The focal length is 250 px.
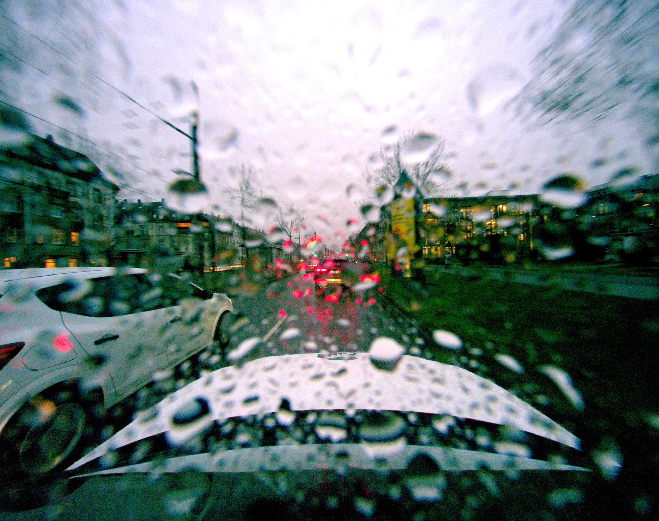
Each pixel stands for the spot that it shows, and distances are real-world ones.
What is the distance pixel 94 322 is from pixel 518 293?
31.3ft

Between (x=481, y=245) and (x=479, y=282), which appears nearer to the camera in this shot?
(x=479, y=282)

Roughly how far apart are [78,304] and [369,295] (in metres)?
8.99

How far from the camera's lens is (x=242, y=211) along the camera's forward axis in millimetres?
16119

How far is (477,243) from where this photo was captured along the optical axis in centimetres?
3549

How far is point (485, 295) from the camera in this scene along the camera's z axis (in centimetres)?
787

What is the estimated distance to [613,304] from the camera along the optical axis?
546 cm

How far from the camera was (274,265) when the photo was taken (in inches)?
801

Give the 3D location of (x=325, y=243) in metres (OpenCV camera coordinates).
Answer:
(-0.35, -0.66, 10.39)

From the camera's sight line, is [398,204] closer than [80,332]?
No

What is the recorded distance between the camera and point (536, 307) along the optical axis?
5.69m

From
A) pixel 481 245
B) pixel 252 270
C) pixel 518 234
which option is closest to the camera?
pixel 252 270

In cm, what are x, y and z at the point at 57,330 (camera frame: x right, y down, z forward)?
(-208, 53, 186)

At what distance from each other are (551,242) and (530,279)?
16.8 m

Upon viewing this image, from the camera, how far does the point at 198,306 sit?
12.0ft

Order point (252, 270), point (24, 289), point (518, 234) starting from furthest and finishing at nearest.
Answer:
1. point (518, 234)
2. point (252, 270)
3. point (24, 289)

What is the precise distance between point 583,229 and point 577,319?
20.3m

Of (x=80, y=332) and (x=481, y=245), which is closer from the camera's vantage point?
(x=80, y=332)

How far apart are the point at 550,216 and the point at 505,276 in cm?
1267

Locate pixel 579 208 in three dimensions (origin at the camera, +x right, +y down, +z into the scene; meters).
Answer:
(19.27, -3.90, 19.38)

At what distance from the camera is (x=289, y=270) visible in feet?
87.5

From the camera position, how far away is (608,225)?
59.6 ft

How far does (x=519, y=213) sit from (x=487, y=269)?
797 centimetres
